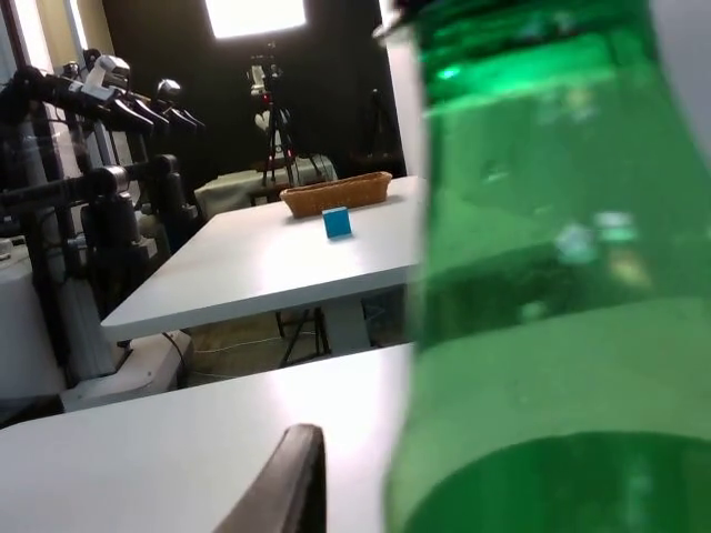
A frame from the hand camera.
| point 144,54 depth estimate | 3.89m |
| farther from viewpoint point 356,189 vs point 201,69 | point 201,69 |
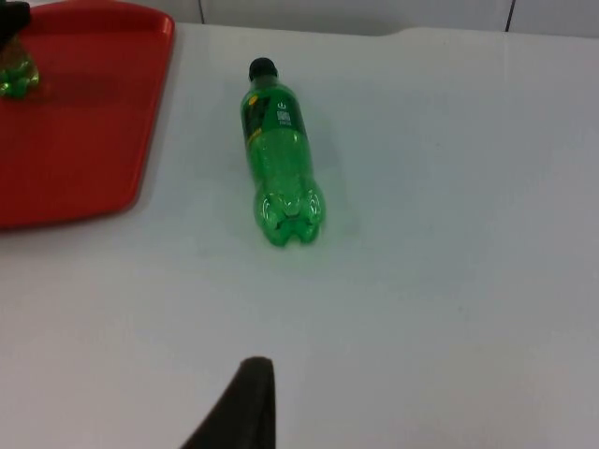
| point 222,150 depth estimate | 0.59m |
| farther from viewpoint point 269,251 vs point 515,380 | point 269,251 |
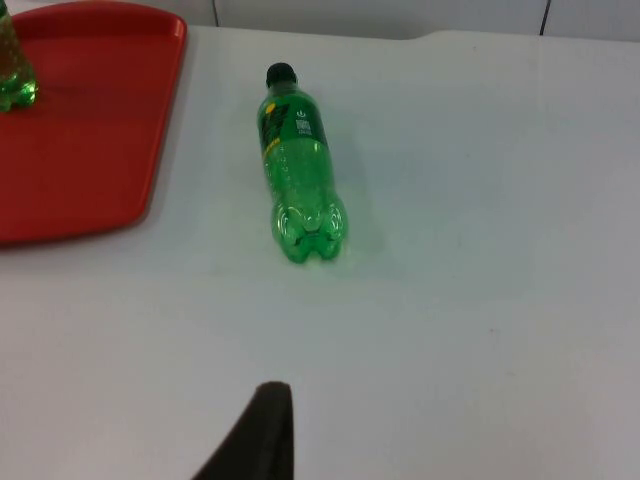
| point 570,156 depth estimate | 0.58m |
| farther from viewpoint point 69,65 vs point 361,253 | point 69,65 |
